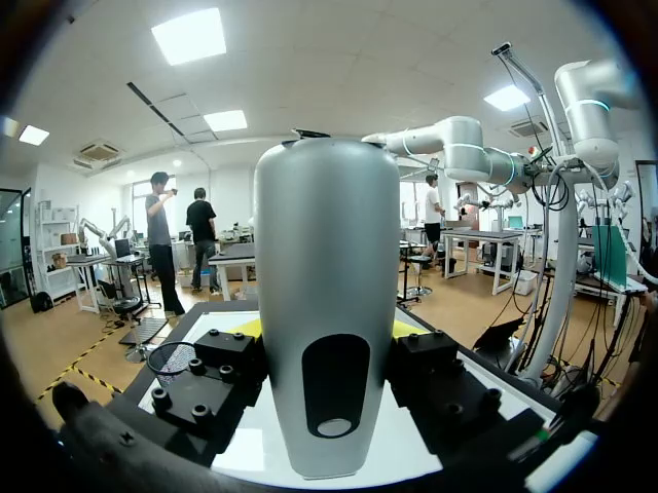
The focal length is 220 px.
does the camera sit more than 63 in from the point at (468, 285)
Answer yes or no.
yes

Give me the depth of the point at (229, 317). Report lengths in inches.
22.0 in

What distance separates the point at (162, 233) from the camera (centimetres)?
182.2 cm

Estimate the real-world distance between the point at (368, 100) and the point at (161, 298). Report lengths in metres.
4.253 m

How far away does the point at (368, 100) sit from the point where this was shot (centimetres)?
246.6 cm

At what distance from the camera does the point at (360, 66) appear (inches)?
67.0 in

